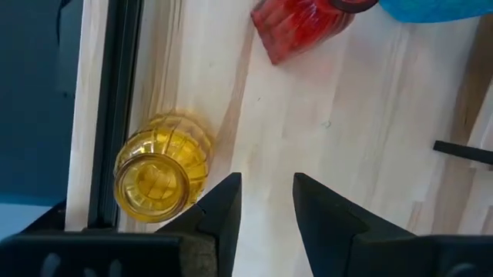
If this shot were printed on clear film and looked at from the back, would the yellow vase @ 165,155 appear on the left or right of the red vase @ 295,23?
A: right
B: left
A
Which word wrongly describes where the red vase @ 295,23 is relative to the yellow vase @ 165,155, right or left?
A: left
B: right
A
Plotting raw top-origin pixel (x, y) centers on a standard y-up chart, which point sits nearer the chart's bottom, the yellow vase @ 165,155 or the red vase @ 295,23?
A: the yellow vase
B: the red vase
B
